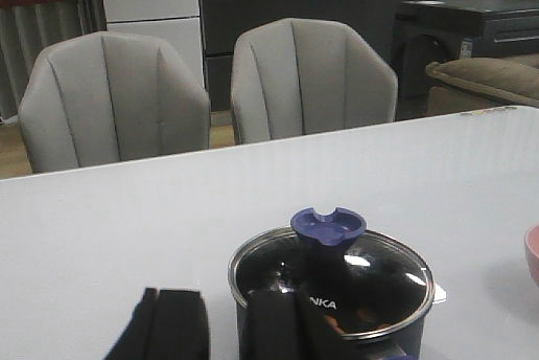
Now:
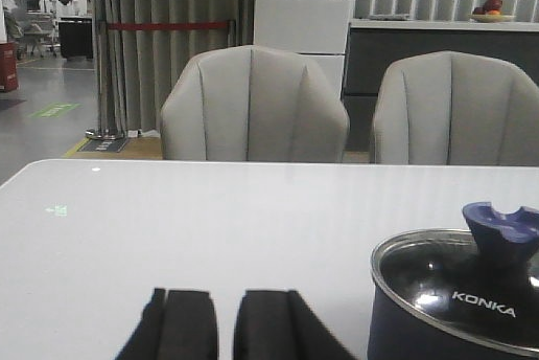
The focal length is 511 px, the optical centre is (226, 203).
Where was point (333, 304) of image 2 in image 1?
[209, 302]
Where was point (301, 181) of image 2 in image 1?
[170, 176]
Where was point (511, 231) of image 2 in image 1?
[328, 233]
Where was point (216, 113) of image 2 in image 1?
[78, 107]
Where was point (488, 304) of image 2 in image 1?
[316, 301]
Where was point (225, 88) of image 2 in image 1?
[82, 80]
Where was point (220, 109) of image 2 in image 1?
[81, 102]
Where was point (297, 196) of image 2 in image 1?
[168, 193]
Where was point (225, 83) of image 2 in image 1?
[81, 75]
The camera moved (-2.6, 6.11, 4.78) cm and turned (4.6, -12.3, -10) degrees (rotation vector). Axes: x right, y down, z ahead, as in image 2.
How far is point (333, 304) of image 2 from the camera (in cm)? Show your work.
Match in image 1: (209, 302)
Lens distortion: small
With the camera's turn undone = (209, 302) rotated by (-4.6, 12.3, 10) degrees = (299, 352)
Disparity in y = 352 − 304 = 48 px
Pixels from centre = 352 − 203 = 149 px
Depth = (focal length × move down − pixels from centre × move ahead) / disparity = (511 × 6.11 − 149 × 4.78) / 48 = (3122.21 − 712.22) / 48 = 2409.99 / 48 = 50.2 cm
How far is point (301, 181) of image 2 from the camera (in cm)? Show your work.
Match in image 1: (170, 176)
Lens distortion: small
With the camera's turn undone = (170, 176) rotated by (-4.6, 12.3, 10) degrees = (282, 217)
Disparity in y = 217 − 181 = 36 px
Pixels from centre = 217 − 203 = 14 px
Depth = (focal length × move down − pixels from centre × move ahead) / disparity = (511 × 6.11 − 14 × 4.78) / 36 = (3122.21 − 66.92) / 36 = 3055.29 / 36 = 84.9 cm
